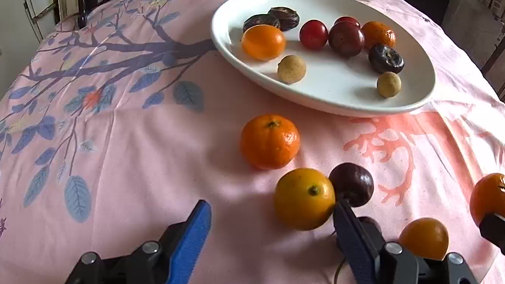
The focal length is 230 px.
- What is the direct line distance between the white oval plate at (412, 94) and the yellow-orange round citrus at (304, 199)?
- roughly 16.4 centimeters
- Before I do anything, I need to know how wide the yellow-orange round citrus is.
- roughly 3.3 centimeters
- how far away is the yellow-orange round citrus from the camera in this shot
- roughly 11.2 centimeters
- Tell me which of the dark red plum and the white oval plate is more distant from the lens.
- the white oval plate
